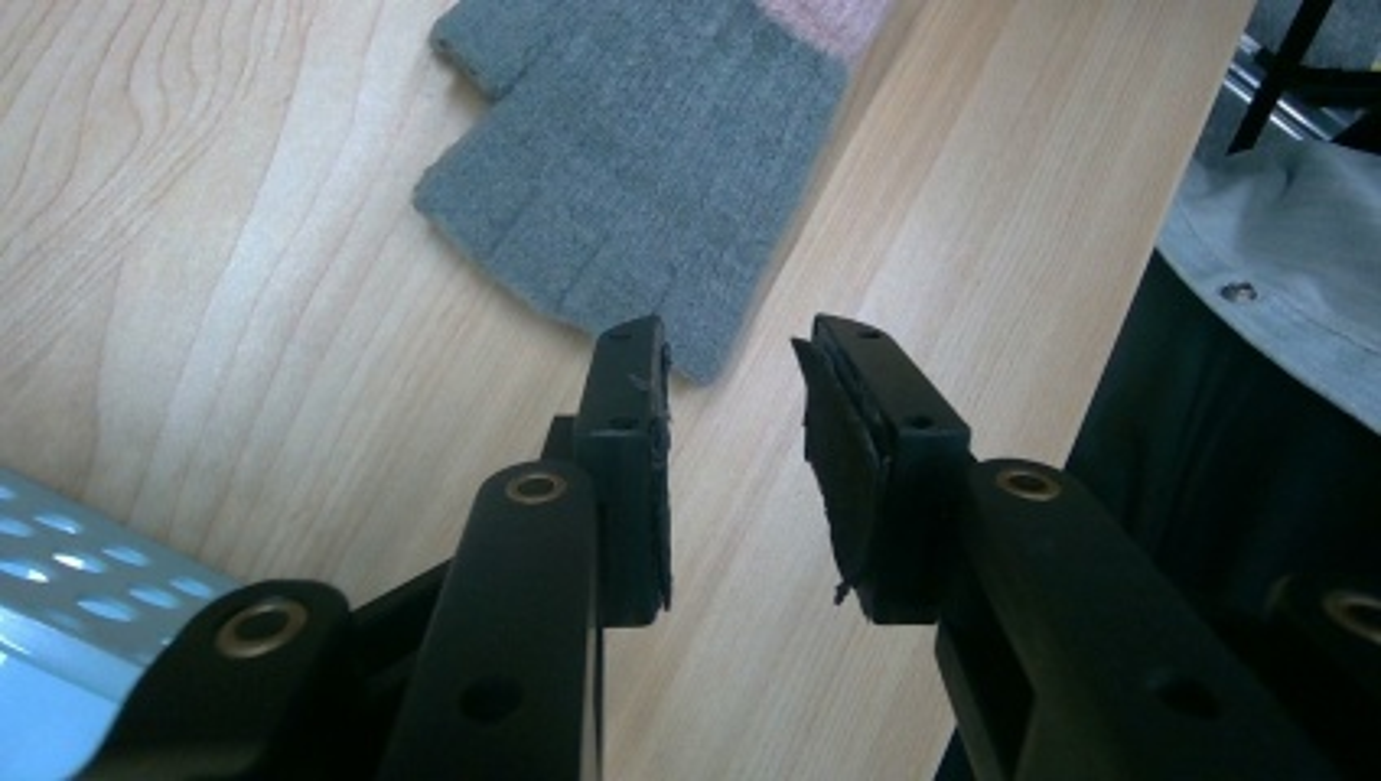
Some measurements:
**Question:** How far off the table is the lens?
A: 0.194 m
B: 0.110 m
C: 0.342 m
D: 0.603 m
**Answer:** A

